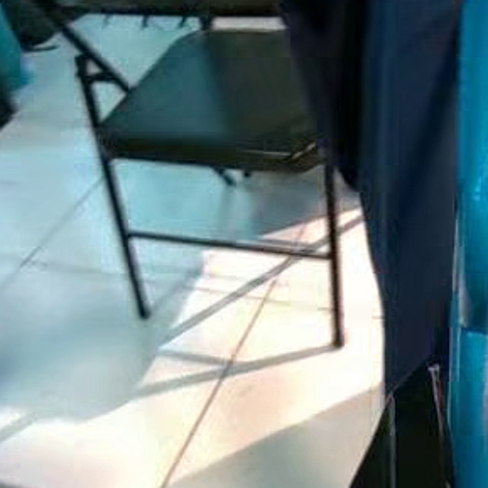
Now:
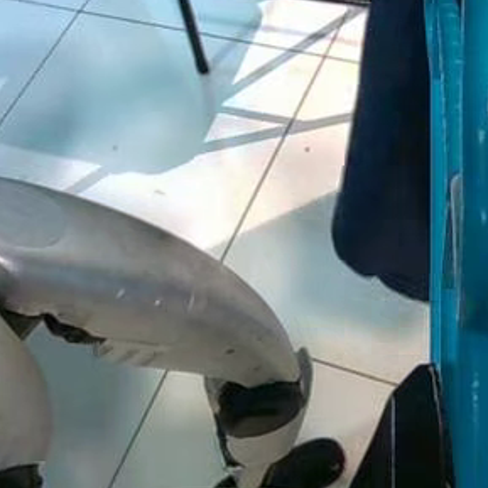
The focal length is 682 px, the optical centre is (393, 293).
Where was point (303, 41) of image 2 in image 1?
[244, 286]
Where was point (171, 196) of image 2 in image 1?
[97, 445]
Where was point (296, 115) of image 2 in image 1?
[235, 357]
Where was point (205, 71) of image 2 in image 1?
[145, 316]
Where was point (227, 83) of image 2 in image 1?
[167, 327]
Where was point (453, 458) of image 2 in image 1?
on the gripper
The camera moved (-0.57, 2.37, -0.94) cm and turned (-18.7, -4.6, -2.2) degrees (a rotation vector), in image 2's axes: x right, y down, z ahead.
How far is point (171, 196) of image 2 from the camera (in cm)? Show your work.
Same point in image 1: (97, 445)
Lens distortion: small
Corrected for the turn = (97, 445) rotated by (18.7, 4.6, 2.2) degrees = (163, 209)
Parallax in y = 209 - 196 = 13 px
Pixels from centre = 209 - 293 = -84 px
Depth = (focal length * move down - pixels from centre * move ahead) / parallax = (682 * 2.37 - (-84) * (-0.94)) / 13 = (1616.34 - 78.96) / 13 = 1537.38 / 13 = 118.3 cm
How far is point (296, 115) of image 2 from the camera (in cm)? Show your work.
Same point in image 1: (235, 357)
Lens distortion: small
Corrected for the turn = (235, 357) rotated by (18.7, 4.6, 2.2) degrees = (291, 127)
Parallax in y = 127 - 115 = 12 px
Pixels from centre = 127 - 293 = -166 px
Depth = (focal length * move down - pixels from centre * move ahead) / parallax = (682 * 2.37 - (-166) * (-0.94)) / 12 = (1616.34 - 156.04) / 12 = 1460.3 / 12 = 121.7 cm
